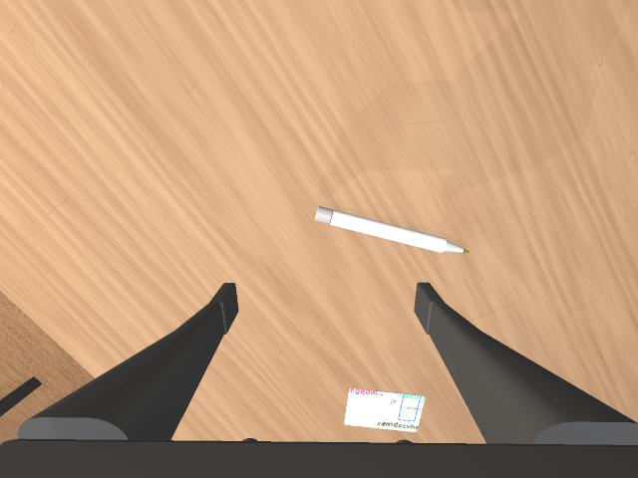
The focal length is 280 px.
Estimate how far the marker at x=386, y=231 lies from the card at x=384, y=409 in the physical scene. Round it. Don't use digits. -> Twenty-two centimetres
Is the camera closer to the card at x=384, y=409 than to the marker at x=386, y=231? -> No
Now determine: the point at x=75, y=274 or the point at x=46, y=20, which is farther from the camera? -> The point at x=75, y=274
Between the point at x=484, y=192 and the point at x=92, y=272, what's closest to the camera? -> The point at x=484, y=192
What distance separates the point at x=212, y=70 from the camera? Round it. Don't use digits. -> Twenty-three centimetres
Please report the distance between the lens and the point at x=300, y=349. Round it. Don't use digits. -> Thirty centimetres
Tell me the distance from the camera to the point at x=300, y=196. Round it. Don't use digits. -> Twenty-five centimetres
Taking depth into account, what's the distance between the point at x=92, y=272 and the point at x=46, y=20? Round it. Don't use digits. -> Twenty-two centimetres
